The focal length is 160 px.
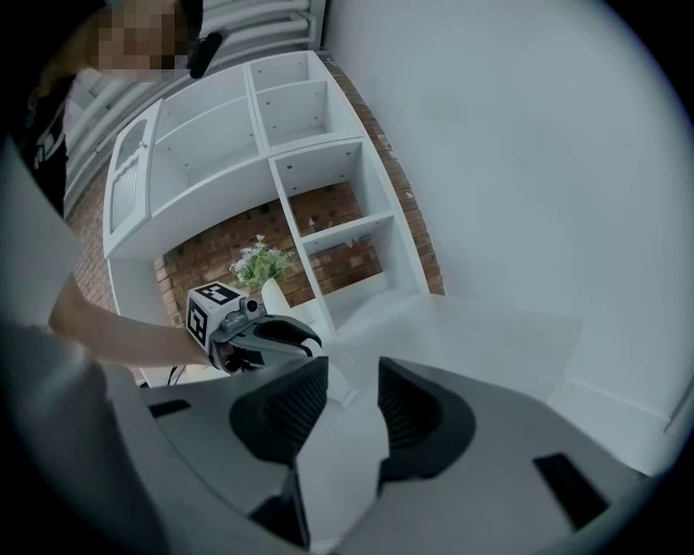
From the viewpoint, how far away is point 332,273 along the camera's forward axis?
687 mm

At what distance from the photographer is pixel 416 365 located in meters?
0.082

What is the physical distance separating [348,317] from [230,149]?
0.846 metres

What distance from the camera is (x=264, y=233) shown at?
63.0 centimetres

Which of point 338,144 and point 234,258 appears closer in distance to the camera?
point 338,144

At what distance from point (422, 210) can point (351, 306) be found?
1.962 ft

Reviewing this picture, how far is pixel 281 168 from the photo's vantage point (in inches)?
15.61

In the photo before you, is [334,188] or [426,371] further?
[334,188]

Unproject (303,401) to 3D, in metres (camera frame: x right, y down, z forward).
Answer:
(-0.025, 0.066, 0.074)

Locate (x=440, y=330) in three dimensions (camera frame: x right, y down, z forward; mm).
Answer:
(164, 94, 267)

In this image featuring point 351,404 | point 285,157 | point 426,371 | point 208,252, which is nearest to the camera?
point 426,371

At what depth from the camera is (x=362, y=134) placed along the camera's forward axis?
1.299 feet

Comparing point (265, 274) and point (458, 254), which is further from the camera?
point (458, 254)

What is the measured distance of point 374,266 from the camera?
721mm

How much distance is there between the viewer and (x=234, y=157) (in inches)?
20.80

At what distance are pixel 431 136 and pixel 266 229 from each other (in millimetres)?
784

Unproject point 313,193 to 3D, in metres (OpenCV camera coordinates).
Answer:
(-0.158, -0.370, 0.663)

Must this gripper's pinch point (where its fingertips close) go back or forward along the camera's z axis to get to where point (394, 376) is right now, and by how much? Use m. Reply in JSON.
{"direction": "back", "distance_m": 0.028}

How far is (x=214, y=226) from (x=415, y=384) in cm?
86.1

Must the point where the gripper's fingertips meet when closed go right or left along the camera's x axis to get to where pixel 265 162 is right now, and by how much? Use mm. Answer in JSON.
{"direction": "left", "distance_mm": 224}

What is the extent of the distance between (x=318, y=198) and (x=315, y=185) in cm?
10.1

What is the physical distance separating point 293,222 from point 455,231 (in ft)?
2.097

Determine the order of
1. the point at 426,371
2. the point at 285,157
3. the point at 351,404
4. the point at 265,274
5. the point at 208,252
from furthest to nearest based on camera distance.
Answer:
the point at 208,252
the point at 265,274
the point at 285,157
the point at 351,404
the point at 426,371

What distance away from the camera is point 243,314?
0.200 meters

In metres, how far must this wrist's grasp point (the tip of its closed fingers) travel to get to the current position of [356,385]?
0.152

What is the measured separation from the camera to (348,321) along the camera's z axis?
43.3 centimetres

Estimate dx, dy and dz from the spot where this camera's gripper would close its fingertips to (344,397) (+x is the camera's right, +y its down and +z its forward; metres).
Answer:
(-0.001, 0.106, 0.083)
